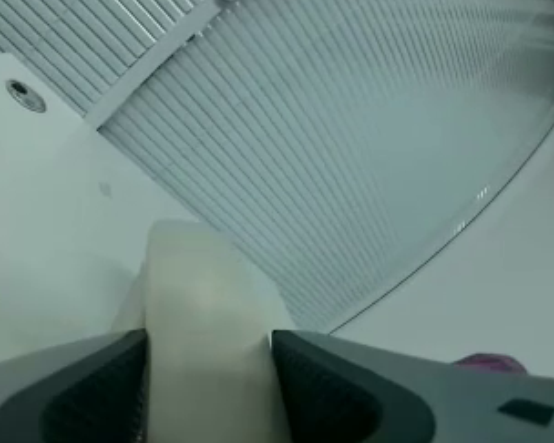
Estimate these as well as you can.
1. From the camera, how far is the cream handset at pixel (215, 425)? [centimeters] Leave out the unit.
7.5
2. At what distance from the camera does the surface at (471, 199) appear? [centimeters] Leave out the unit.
98.6
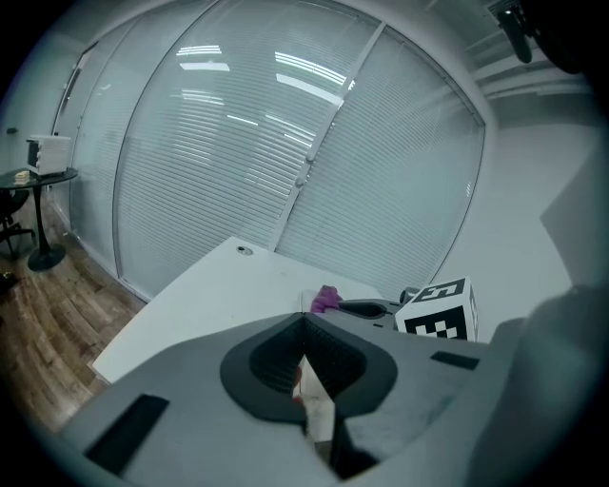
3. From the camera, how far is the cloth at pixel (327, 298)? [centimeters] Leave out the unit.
22.2
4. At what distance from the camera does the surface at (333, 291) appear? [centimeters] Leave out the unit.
23.6
